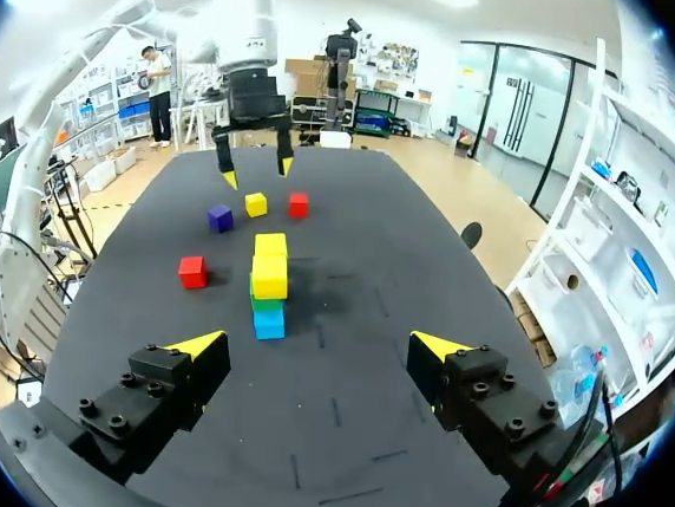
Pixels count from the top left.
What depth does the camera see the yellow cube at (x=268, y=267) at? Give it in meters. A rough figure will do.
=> 0.21 meters
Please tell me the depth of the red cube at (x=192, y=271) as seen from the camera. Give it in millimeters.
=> 274 millimeters
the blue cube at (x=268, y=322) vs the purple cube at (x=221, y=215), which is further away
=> the purple cube
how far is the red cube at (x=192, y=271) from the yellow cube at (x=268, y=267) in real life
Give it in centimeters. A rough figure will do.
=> 13 centimeters
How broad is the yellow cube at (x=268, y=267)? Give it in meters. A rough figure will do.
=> 0.03 meters
